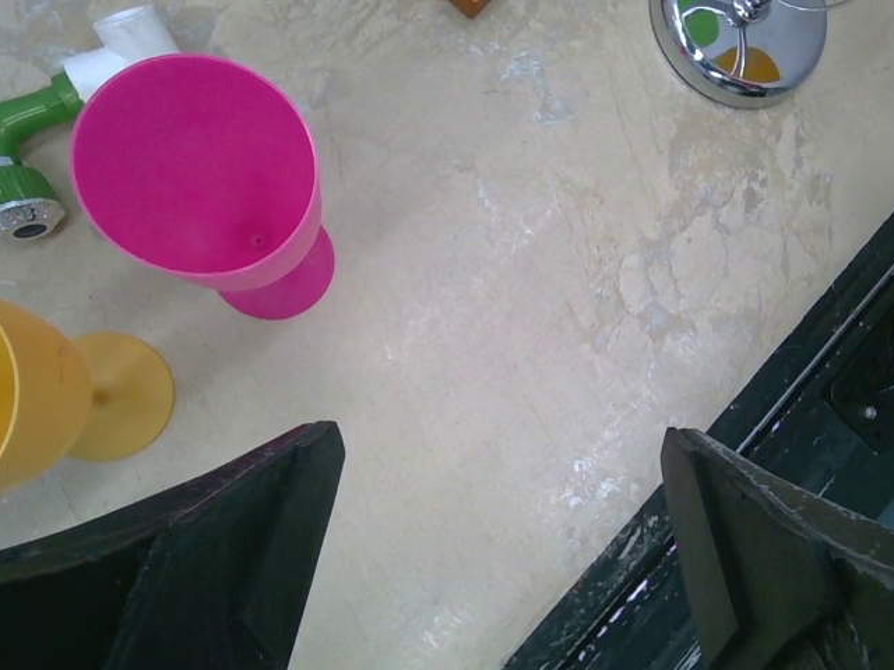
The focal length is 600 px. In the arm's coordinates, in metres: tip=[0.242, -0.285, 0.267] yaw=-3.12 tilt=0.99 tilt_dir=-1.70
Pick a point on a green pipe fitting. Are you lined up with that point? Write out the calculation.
Green pipe fitting: at (10, 196)
Spot straight below the gripper: (431, 427)
Error right in the picture ~ -0.225 m
Error up in the picture ~ 0.121 m
Picture right, in the arm's axes = (cos(yaw), sin(yaw)) = (cos(-3.12), sin(-3.12)) = (-1.000, -0.022)
Picture up, in the arm's axes = (-sin(yaw), cos(yaw)) = (0.022, -1.000)
Move = error right * picture right + error up * picture up = -0.225 * (-1.000, -0.022) + 0.121 * (0.022, -1.000) = (0.228, -0.116) m
Target = tip + move = (0.242, -0.285) + (0.228, -0.116) = (0.470, -0.401) m
Distance to move = sqrt(0.228**2 + (-0.116)**2) = 0.256 m
Lined up (within 0.02 m)? 0.256 >= 0.02, so no
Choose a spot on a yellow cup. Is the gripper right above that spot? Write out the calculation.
Yellow cup: at (42, 398)
Spot straight below the gripper: (431, 427)
Error right in the picture ~ -0.149 m
Error up in the picture ~ 0.011 m
Picture right, in the arm's axes = (cos(yaw), sin(yaw)) = (cos(-3.12), sin(-3.12)) = (-1.000, -0.022)
Picture up, in the arm's axes = (-sin(yaw), cos(yaw)) = (0.022, -1.000)
Move = error right * picture right + error up * picture up = -0.149 * (-1.000, -0.022) + 0.011 * (0.022, -1.000) = (0.149, -0.008) m
Target = tip + move = (0.242, -0.285) + (0.149, -0.008) = (0.391, -0.293) m
Distance to move = sqrt(0.149**2 + (-0.008)**2) = 0.149 m
Lined up (within 0.02 m)? 0.149 >= 0.02, so no
